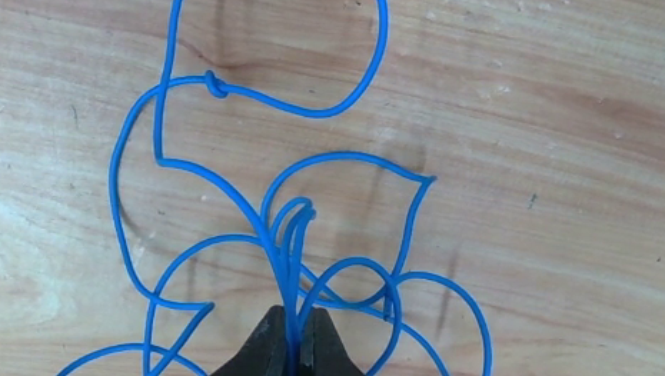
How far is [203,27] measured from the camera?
0.169 meters

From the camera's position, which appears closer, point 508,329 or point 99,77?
point 99,77

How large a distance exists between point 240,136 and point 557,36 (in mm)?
92

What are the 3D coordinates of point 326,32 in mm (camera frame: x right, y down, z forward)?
(-2, -42, 171)

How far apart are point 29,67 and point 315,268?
0.098 meters

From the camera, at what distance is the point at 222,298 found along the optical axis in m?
0.186

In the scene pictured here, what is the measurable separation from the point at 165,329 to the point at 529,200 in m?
0.118

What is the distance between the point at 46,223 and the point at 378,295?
10.1cm

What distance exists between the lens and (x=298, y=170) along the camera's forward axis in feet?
0.587

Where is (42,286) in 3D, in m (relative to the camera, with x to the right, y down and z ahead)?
(-0.088, 0.030, 0.184)

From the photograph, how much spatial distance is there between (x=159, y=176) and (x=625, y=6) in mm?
138

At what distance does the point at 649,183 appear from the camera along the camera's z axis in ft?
0.601

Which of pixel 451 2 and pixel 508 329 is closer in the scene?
pixel 451 2

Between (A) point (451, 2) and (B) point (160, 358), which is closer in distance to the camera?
(A) point (451, 2)

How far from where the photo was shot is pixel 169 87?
0.565ft

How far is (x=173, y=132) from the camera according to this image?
0.574ft

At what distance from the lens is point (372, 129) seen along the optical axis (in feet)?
0.580

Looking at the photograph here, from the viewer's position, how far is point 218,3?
0.168 meters

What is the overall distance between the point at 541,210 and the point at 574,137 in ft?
0.075

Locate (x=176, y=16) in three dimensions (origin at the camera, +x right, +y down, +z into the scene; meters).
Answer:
(-0.042, -0.046, 0.168)

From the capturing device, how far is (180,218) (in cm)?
18.0
